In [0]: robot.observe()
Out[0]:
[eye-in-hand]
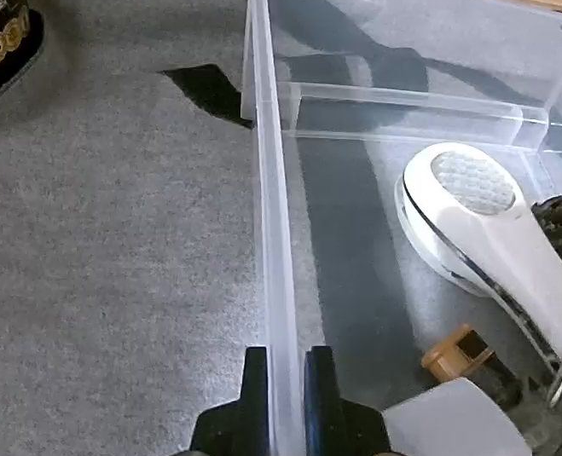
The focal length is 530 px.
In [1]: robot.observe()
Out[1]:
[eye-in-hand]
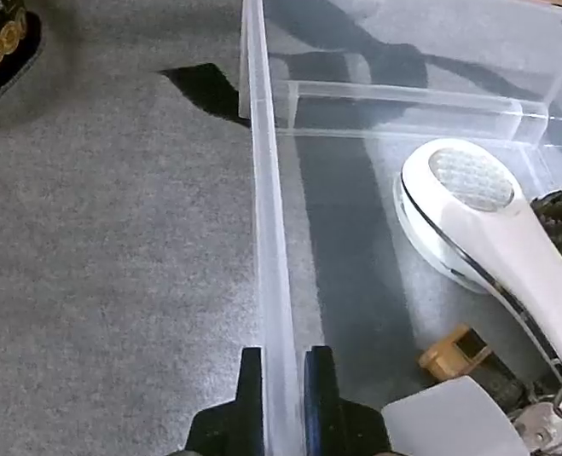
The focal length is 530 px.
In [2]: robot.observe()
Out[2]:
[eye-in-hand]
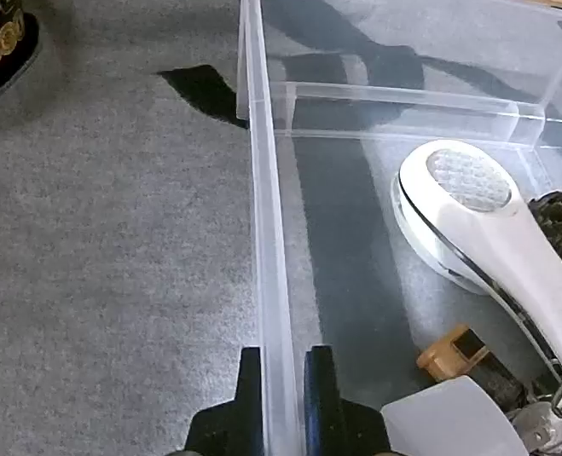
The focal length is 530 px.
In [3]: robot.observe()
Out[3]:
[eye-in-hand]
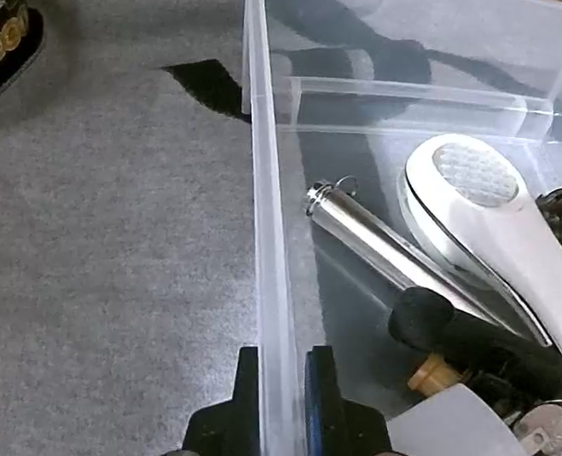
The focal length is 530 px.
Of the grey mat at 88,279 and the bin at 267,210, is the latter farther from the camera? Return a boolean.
false
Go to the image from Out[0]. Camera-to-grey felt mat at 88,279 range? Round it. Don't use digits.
eighteen centimetres
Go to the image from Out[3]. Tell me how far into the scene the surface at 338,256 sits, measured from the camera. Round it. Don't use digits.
twenty centimetres
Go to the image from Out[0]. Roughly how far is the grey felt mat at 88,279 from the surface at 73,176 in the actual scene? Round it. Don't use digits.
five centimetres
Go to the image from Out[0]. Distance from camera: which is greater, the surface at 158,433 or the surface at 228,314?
the surface at 228,314
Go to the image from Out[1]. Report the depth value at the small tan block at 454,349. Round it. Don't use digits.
sixteen centimetres
